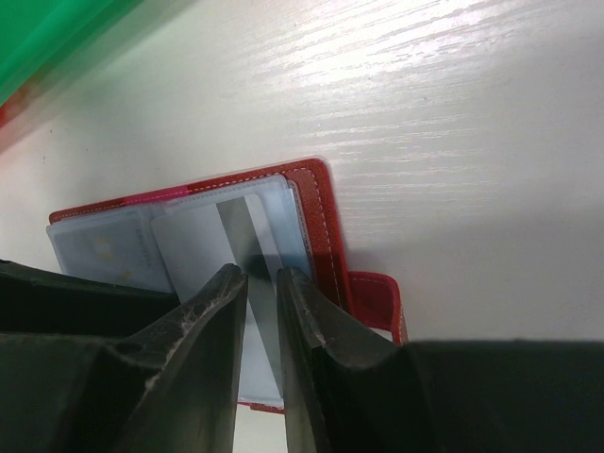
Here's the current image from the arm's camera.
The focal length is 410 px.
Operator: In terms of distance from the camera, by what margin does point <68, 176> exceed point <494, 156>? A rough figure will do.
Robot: 8 cm
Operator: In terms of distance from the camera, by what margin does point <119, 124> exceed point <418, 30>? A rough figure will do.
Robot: 6 cm
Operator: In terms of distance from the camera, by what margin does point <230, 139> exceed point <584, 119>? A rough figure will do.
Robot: 4 cm
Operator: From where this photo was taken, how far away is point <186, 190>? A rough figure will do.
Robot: 17 cm
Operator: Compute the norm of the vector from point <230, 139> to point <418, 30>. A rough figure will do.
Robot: 7 cm
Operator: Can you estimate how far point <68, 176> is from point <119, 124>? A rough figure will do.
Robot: 5 cm
